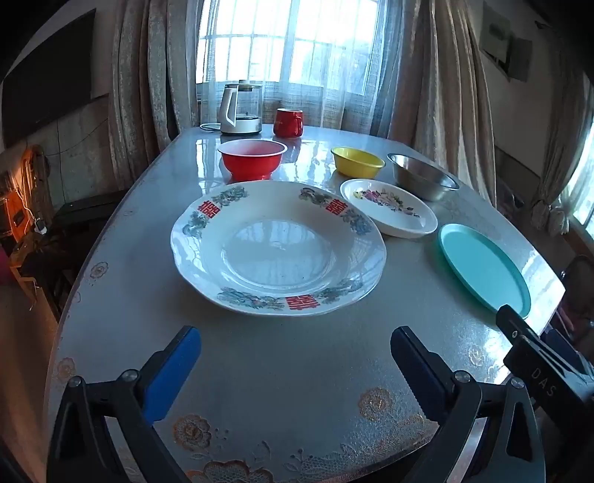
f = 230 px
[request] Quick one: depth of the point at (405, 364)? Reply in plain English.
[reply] Relative to the camera, the point at (405, 364) sits at a depth of 8.3 centimeters.
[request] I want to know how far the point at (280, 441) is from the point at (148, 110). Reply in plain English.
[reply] The point at (148, 110) lies at a distance from the point at (280, 441) of about 123.6 centimeters.
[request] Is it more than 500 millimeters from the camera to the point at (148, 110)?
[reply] Yes.
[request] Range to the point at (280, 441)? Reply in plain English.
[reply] In camera coordinates, the point at (280, 441) has a depth of 10.8 centimeters.
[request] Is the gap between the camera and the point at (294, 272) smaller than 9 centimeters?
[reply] No.
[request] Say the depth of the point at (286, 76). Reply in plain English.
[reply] The point at (286, 76) is at a depth of 96.2 centimeters.
